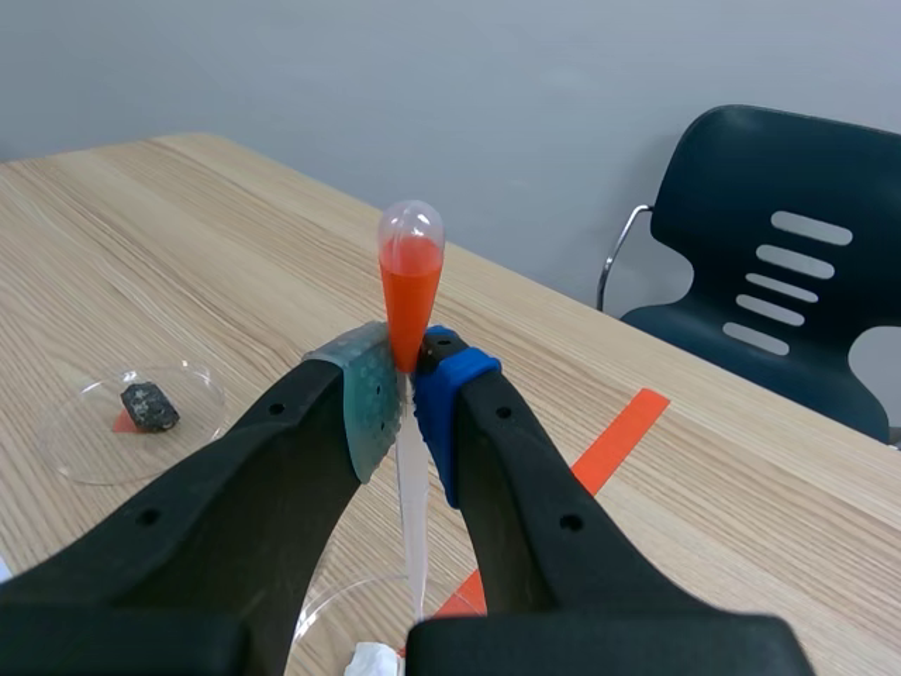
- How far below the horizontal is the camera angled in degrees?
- roughly 37°
